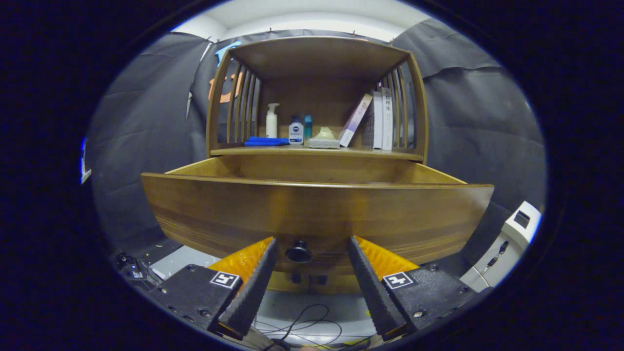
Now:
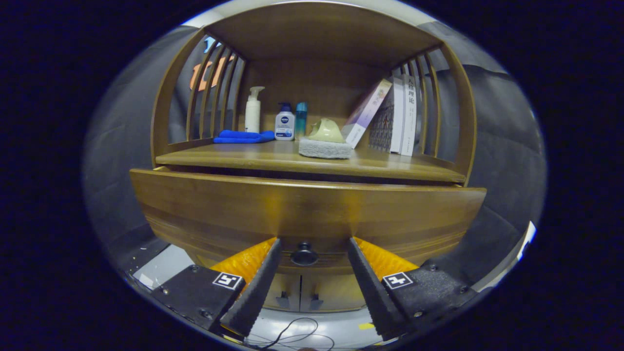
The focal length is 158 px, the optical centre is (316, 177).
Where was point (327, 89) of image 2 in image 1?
[327, 104]
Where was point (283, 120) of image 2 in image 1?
[295, 129]
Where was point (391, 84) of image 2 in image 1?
[371, 97]
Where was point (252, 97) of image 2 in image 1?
[270, 112]
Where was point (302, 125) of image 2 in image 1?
[309, 133]
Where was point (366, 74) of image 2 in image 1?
[354, 90]
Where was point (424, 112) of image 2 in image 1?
[397, 115]
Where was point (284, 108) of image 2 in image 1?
[295, 120]
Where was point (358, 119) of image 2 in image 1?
[348, 125]
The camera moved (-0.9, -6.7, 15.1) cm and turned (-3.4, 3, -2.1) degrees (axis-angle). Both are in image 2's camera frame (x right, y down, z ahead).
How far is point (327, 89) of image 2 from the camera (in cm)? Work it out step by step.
Match in image 1: (327, 104)
Lens distortion: too large to triangulate
Depth by eye: about 44.2 cm
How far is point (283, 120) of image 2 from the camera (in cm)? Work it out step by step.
Match in image 1: (295, 129)
Lens distortion: too large to triangulate
Depth by eye: about 44.3 cm
